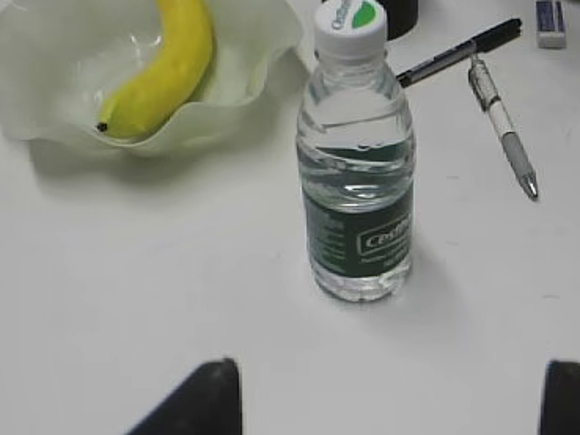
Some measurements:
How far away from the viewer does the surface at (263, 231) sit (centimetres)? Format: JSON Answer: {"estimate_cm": 47.4}
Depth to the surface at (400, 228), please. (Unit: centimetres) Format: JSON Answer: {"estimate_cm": 39.0}
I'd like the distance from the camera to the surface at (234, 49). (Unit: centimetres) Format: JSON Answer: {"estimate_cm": 59.3}
